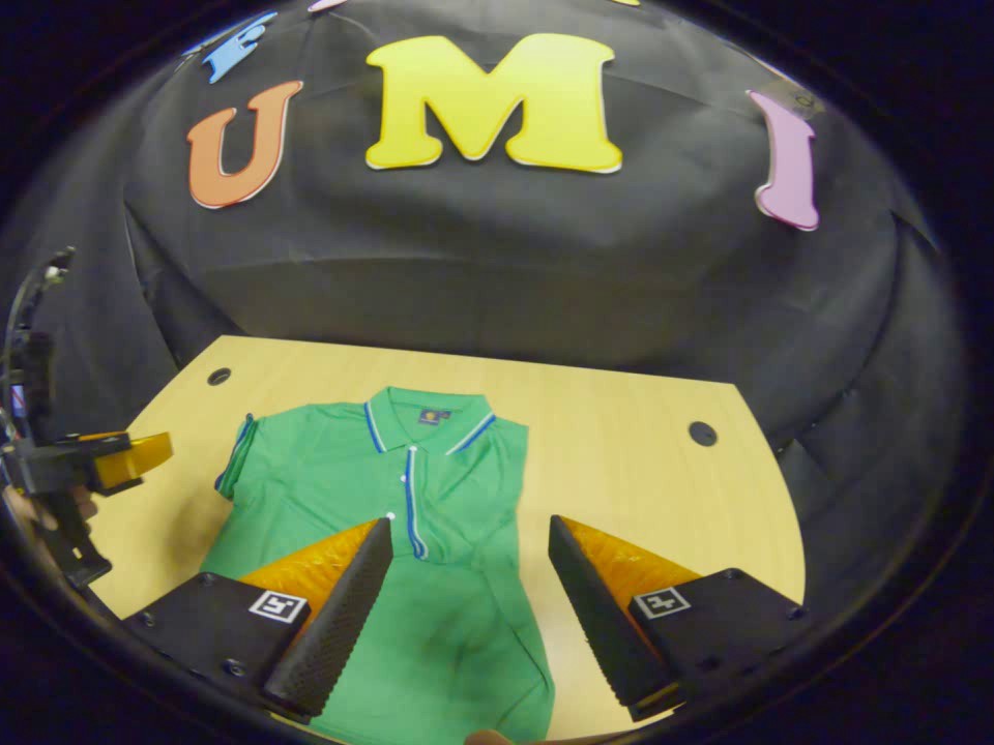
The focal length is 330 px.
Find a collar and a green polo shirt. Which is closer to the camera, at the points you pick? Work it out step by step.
Collar: at (465, 425), depth ≈ 43.1 cm
Green polo shirt: at (409, 456), depth ≈ 38.7 cm
Comparison: 38.7 < 43.1
Closer to the camera: green polo shirt
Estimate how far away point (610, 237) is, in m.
0.382
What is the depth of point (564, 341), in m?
0.523
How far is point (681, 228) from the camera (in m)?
0.340
